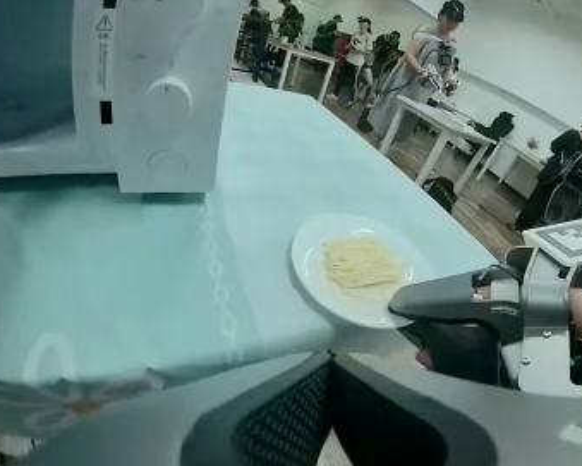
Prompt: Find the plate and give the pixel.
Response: [315, 262]

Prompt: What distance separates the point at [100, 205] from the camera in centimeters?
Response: 23.8 centimeters.

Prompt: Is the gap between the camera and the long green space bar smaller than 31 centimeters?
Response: Not in view.

